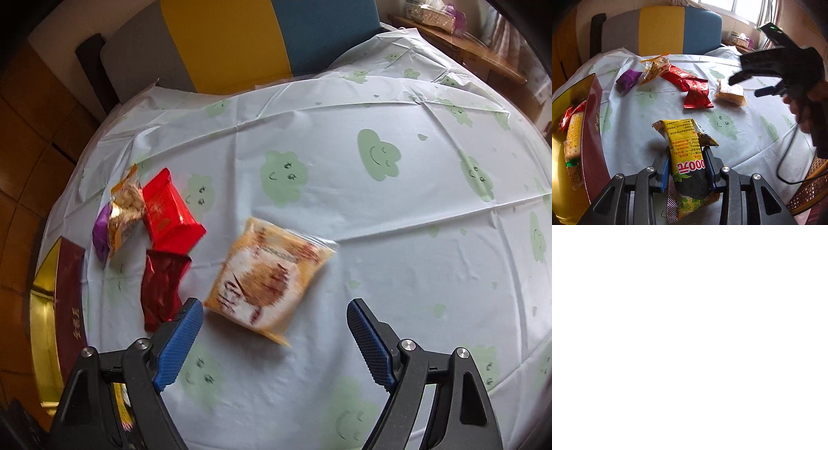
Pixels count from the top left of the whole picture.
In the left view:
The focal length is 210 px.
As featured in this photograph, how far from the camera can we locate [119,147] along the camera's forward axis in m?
0.332

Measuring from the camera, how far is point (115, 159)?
30.3 centimetres

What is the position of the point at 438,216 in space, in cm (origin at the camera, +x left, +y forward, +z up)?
(-14.0, 14.0, 2.1)

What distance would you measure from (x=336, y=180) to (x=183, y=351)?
0.169 m

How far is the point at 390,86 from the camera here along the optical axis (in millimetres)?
210

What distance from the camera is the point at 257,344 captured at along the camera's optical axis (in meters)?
0.141

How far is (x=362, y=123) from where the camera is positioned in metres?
0.193

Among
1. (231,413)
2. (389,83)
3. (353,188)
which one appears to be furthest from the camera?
(389,83)

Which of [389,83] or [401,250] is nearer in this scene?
[401,250]

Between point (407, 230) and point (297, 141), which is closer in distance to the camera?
point (407, 230)

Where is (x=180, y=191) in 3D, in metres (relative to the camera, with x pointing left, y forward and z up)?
(0.104, 0.214, 0.055)

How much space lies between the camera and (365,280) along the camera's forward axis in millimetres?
141

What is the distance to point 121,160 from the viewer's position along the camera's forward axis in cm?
28.6

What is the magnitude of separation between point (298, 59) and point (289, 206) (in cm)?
71.2

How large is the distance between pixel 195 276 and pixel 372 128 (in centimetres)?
23.1

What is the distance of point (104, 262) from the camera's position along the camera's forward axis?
0.211 meters

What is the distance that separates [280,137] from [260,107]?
0.245 feet

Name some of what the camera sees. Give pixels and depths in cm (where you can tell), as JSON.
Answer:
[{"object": "purple packet", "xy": [100, 232], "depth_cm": 20.1}, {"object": "pale tablecloth", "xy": [379, 243], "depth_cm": 14.8}, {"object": "clear bag", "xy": [126, 215]}, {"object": "bright red packet", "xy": [169, 215], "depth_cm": 18.5}, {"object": "orange pastry packet", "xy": [266, 273], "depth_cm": 13.7}, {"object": "dark red packet", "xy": [162, 284], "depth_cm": 15.0}]
